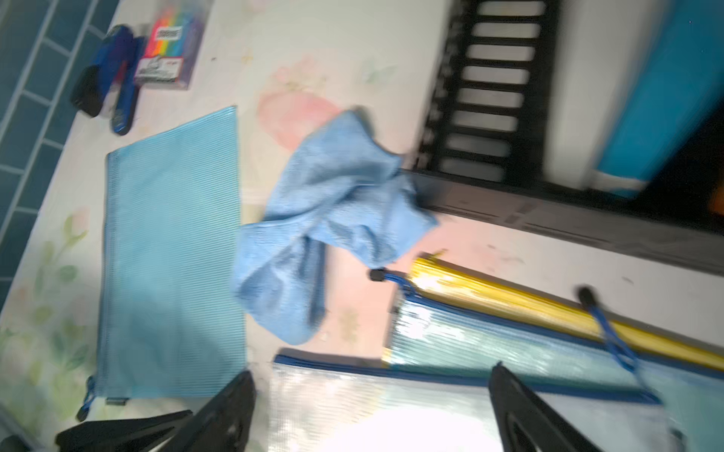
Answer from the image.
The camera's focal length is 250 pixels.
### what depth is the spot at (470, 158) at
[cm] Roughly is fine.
26 cm

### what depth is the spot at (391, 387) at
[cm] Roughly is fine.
25 cm

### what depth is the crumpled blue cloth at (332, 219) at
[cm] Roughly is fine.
27 cm

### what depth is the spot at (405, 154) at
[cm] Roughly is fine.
28 cm

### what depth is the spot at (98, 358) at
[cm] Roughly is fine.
36 cm

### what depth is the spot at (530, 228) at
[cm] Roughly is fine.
23 cm

